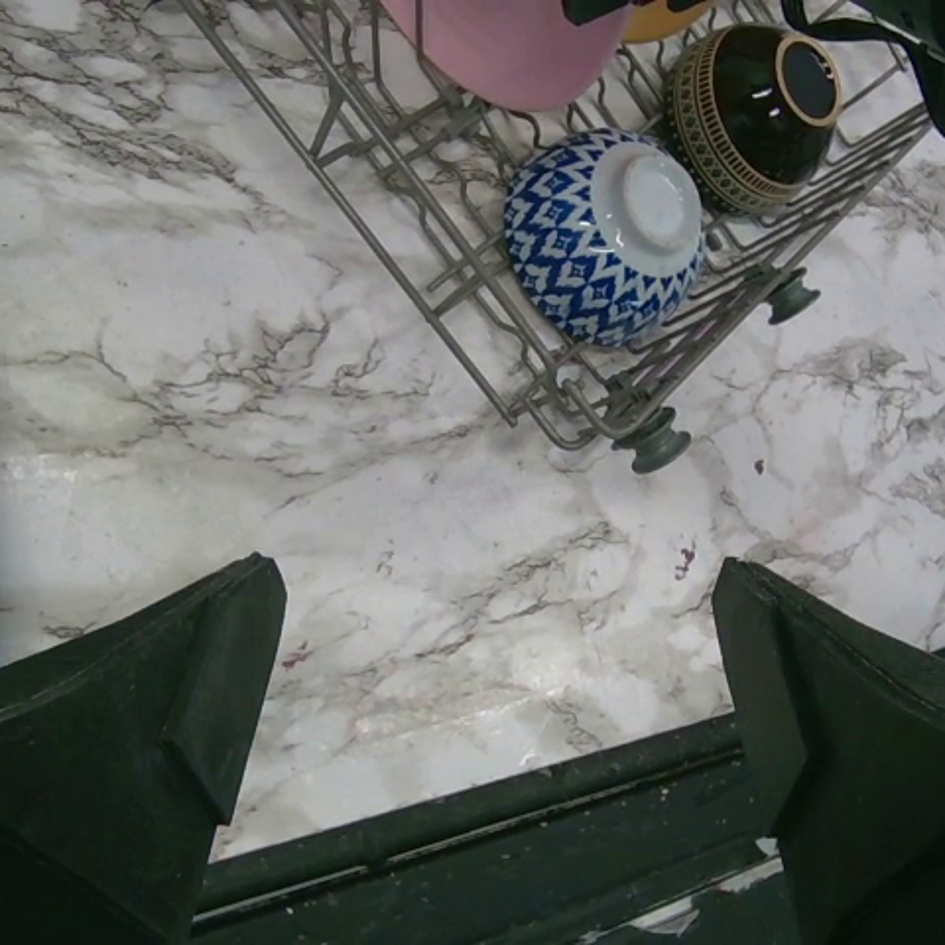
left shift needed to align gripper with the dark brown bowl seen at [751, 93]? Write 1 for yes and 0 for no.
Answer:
0
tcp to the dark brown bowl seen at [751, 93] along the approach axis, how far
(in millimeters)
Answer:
355
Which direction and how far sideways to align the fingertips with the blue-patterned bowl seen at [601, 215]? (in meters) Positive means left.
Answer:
-0.040
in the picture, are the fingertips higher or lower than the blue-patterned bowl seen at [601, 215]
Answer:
lower
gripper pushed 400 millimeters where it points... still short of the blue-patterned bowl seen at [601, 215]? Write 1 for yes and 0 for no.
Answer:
0
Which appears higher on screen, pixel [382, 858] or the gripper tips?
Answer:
the gripper tips
